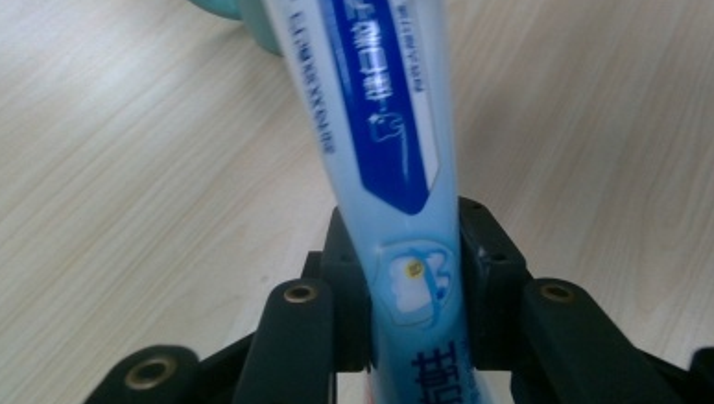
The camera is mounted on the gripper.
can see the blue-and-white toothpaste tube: True
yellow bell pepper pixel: Not found
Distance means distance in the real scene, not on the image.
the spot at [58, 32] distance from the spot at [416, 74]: 12.2 inches
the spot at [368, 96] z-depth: 2.8 inches
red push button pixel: Not visible
